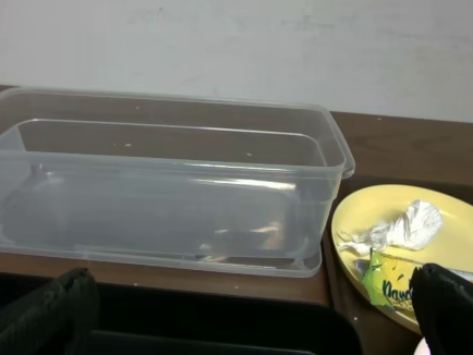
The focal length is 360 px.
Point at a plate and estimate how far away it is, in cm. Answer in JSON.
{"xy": [468, 236], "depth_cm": 35.3}
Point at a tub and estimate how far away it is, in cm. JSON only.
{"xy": [135, 182], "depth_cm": 26.5}
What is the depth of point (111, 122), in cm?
36.6
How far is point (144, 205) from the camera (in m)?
0.281
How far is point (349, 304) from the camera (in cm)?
28.0
